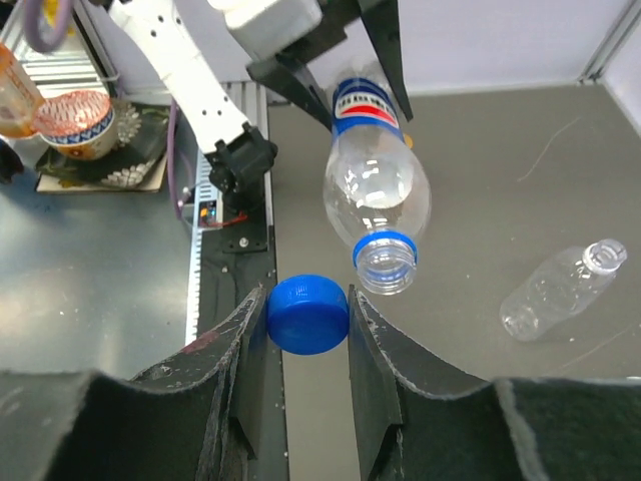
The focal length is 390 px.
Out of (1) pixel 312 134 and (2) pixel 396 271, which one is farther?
(1) pixel 312 134

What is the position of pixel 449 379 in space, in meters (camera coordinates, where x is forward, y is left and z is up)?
(0.071, -0.023, -0.024)

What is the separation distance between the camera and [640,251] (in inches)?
24.20

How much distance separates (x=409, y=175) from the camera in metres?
0.199

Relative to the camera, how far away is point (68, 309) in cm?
55.5

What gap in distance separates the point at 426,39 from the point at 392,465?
0.857m

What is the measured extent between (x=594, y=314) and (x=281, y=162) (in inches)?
21.46

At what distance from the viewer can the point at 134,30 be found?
44.0 cm

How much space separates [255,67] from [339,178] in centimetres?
9.7

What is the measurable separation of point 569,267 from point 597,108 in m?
0.561

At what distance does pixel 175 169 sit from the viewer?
690 millimetres

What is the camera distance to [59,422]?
3.2 cm

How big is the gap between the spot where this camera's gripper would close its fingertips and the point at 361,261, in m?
0.041

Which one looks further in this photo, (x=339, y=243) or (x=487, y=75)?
(x=487, y=75)

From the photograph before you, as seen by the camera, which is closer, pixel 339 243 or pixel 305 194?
pixel 339 243

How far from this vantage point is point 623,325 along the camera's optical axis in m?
0.552

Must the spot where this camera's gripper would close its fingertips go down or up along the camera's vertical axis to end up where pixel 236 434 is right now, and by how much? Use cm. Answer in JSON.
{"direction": "down", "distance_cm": 2.2}

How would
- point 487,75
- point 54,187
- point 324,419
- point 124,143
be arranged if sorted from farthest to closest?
1. point 487,75
2. point 124,143
3. point 54,187
4. point 324,419

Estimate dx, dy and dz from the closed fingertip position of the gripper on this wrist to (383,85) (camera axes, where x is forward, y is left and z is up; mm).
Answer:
(148, -51, 140)

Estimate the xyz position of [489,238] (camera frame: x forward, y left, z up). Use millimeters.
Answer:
(624, -270, 8)

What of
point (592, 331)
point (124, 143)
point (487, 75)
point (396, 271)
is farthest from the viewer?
point (487, 75)

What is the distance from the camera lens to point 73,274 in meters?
0.583

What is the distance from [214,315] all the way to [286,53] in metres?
0.385

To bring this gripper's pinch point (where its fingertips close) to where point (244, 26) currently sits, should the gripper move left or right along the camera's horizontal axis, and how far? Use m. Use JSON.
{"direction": "left", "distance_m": 0.032}

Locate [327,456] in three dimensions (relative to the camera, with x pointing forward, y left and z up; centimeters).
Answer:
(46.8, -0.8, -25.5)

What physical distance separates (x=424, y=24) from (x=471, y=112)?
0.191m

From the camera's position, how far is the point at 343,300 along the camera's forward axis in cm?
13.6
